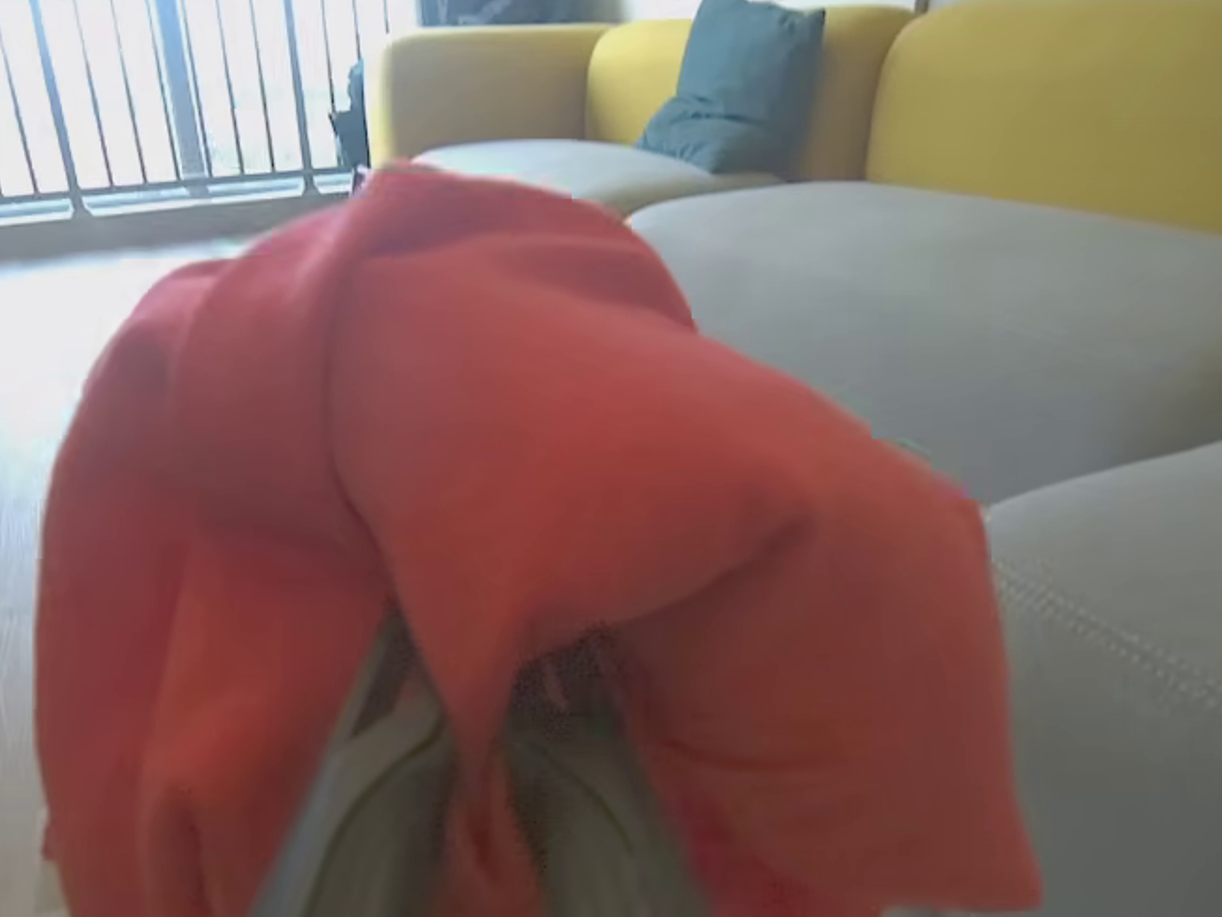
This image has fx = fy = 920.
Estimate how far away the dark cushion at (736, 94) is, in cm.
181.4
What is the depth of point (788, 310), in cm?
123.4
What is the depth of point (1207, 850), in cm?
41.9
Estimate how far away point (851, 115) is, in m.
1.730
